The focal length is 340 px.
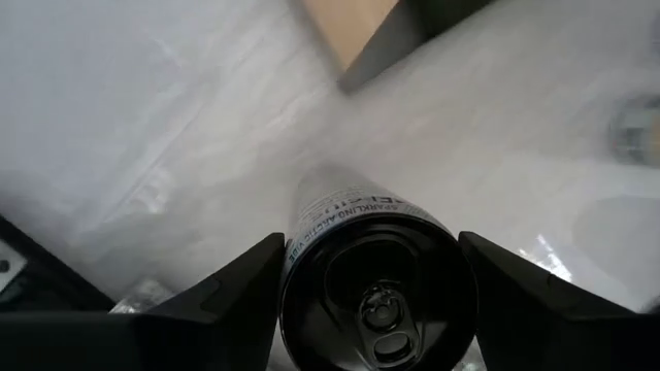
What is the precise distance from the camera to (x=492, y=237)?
10.93 inches

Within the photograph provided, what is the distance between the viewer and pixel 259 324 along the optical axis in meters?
0.08

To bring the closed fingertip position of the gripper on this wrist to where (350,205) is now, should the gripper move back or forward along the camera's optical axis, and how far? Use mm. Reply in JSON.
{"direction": "back", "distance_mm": 20}

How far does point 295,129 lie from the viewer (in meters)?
0.25

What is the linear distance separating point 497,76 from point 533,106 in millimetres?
39

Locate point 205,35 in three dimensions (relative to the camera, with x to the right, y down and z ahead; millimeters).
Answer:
(-88, -105, 228)

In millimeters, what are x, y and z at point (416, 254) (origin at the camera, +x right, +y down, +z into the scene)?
(21, 17, 85)

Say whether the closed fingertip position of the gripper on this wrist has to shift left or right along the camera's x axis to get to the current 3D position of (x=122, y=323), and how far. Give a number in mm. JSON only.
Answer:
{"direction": "left", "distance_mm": 34}

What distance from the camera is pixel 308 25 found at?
232 millimetres

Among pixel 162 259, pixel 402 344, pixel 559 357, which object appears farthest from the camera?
pixel 162 259

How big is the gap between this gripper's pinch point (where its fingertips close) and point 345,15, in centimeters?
14.3

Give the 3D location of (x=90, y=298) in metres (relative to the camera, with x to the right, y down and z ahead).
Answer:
(-0.183, 0.083, 0.249)

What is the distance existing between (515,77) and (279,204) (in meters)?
0.20

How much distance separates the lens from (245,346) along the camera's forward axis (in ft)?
0.24

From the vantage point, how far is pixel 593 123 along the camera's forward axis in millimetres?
266

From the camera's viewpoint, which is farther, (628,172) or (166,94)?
(628,172)

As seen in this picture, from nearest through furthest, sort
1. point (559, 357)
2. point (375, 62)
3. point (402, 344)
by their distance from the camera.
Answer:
point (559, 357)
point (402, 344)
point (375, 62)

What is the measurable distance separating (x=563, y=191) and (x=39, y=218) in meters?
0.41

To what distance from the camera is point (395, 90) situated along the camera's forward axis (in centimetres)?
24.7

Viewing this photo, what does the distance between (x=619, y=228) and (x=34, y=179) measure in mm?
466

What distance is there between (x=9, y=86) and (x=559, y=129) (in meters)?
0.40

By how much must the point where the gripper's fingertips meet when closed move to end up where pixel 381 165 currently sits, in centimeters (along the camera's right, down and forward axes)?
(2.7, -3.7, 14.7)

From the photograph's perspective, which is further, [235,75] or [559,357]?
[235,75]

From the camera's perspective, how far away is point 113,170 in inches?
9.44

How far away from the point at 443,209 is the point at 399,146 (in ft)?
0.21

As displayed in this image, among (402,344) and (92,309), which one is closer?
(402,344)

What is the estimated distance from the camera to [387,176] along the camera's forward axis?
0.26 metres
